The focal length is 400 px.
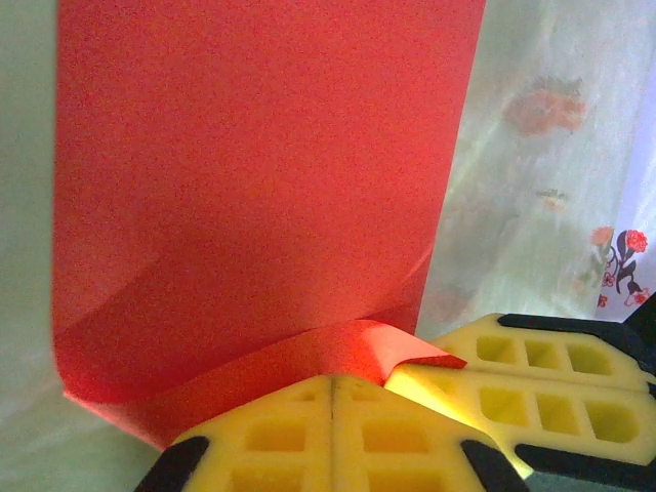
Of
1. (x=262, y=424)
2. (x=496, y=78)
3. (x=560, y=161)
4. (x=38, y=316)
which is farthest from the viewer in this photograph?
(x=560, y=161)

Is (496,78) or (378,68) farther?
(496,78)

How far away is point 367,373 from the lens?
0.351 ft

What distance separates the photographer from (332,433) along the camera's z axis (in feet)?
0.215

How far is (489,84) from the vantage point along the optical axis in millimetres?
138

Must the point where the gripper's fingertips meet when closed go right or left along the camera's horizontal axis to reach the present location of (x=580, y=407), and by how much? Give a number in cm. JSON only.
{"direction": "right", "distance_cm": 6.0}

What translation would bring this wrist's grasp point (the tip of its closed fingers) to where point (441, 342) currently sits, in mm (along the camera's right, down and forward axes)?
(32, -1, 23)

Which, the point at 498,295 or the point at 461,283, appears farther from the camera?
the point at 498,295

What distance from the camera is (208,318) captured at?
70 mm

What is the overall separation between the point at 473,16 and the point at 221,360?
119mm

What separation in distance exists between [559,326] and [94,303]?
12.2 cm

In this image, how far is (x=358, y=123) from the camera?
89 mm

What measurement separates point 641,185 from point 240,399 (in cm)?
63.9

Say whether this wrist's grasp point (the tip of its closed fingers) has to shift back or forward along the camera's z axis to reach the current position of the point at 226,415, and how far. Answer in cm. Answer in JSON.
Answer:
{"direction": "back", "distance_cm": 2.4}

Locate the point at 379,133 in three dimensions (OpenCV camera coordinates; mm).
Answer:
(12, -27, 96)

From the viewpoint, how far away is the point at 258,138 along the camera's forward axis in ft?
0.230

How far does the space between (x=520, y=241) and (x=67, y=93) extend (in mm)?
200

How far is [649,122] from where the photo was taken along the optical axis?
52.1 cm

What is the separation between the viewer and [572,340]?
115mm

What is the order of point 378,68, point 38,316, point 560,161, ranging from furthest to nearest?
point 560,161
point 378,68
point 38,316

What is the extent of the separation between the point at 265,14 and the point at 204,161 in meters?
0.027

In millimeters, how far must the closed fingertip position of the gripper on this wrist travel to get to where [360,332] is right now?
13

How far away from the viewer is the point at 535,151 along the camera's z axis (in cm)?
19.2

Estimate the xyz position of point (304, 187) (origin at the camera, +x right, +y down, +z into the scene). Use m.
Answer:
(-0.005, -0.012, 0.081)

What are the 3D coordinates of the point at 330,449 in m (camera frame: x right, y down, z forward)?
(0.000, 0.031, 0.061)

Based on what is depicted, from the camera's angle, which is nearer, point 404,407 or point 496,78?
point 404,407

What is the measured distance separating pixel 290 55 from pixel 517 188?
14.3 centimetres
